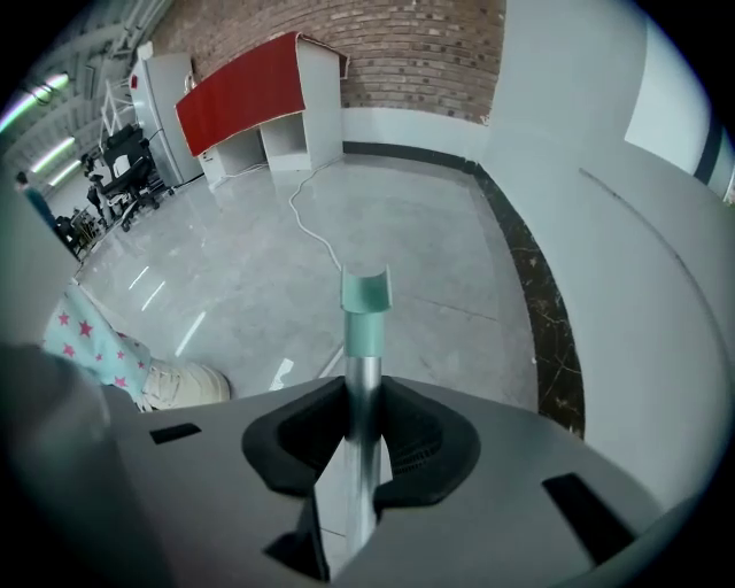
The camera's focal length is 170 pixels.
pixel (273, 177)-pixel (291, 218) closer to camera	pixel (291, 218)
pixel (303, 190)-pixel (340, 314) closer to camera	pixel (340, 314)
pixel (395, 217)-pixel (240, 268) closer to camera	pixel (240, 268)
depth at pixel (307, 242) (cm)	44.4
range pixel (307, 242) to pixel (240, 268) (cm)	18.8
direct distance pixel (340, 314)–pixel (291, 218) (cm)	40.1
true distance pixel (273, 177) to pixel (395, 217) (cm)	82.0
